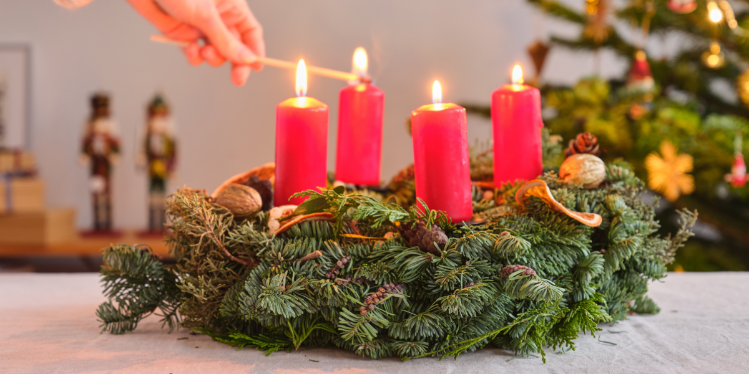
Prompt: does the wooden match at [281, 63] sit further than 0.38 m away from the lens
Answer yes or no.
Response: yes

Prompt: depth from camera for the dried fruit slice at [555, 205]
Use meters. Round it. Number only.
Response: 0.49

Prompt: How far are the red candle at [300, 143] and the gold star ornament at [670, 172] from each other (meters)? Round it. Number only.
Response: 0.66

